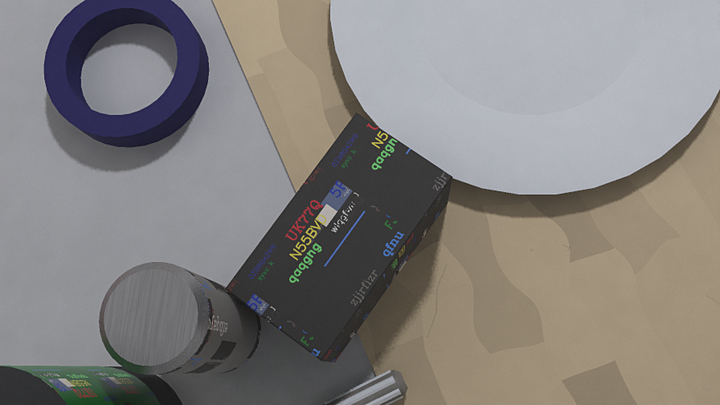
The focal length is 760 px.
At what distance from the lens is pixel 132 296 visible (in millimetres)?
359

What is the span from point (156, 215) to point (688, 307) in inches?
13.53

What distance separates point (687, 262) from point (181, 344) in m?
0.312

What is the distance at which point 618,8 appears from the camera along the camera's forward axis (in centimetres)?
50.8

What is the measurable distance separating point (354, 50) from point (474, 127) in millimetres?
94

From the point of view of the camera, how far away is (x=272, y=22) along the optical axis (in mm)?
528

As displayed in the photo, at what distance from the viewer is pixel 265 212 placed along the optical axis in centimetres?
50.2

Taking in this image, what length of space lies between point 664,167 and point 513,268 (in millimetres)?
117

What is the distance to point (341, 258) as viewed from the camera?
416mm

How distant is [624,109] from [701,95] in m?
0.047

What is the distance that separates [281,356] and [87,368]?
0.399ft

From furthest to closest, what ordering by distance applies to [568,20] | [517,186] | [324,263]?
[568,20] > [517,186] > [324,263]

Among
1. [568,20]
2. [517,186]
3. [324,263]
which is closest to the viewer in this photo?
[324,263]

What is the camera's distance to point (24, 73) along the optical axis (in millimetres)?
535

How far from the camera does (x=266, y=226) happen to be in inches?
19.67

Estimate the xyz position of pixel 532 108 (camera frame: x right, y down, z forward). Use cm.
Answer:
(11.3, -6.2, 49.8)

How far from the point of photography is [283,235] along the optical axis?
1.380 feet

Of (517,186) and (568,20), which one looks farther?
(568,20)

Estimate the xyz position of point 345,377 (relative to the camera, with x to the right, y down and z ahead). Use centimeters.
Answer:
(-0.9, 10.9, 47.5)

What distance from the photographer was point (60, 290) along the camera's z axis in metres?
0.500

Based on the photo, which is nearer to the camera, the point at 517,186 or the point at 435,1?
the point at 517,186

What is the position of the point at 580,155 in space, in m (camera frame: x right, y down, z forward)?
(0.139, -0.030, 0.480)
